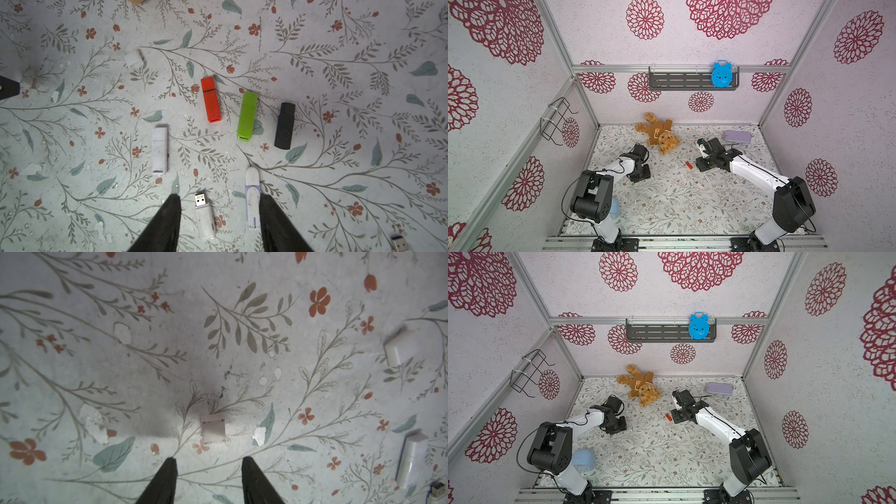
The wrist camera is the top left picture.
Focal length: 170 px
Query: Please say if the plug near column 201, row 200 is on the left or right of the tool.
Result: Left
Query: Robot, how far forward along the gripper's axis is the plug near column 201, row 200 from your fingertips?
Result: 2.9 inches
